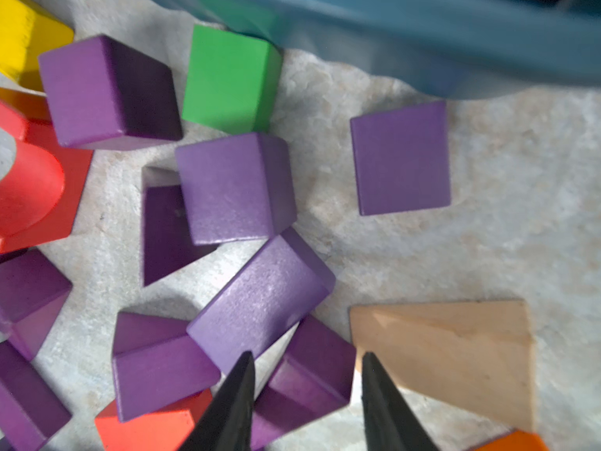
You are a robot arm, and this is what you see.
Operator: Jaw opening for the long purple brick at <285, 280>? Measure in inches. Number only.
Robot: 1.0
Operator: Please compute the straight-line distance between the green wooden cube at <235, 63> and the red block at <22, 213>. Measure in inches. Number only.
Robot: 4.5
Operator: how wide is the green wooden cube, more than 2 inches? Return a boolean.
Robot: False
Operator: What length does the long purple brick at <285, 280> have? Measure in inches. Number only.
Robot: 2.2
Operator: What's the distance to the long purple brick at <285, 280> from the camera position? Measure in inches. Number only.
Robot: 3.7
